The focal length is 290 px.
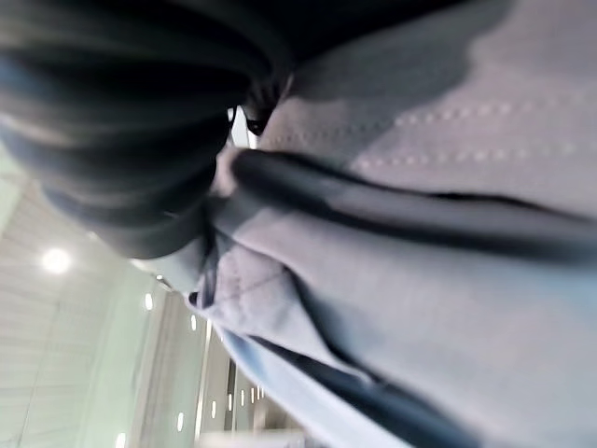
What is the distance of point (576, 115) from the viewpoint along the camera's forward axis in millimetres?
57

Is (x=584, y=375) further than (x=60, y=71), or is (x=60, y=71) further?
(x=584, y=375)

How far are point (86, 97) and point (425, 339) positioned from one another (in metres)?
0.092

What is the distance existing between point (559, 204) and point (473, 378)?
62mm

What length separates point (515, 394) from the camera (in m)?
0.092

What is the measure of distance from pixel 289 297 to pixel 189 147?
1.93 inches

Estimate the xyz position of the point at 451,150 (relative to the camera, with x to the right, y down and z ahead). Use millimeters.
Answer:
(38, -20, 68)

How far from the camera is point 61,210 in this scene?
0.083m

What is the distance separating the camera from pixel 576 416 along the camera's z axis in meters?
0.084

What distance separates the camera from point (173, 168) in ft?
0.233

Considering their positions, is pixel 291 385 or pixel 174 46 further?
pixel 291 385

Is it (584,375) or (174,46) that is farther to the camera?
(584,375)

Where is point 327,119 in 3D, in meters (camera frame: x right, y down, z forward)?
(0.012, -0.033, 0.083)

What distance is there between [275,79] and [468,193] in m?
0.069

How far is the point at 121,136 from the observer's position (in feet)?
0.206

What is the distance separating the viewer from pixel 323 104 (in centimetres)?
8.4

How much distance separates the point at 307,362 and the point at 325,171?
0.194ft

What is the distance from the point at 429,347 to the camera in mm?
76

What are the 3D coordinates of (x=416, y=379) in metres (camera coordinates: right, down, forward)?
(0.035, 0.037, 0.078)

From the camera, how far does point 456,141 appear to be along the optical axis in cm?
6.7
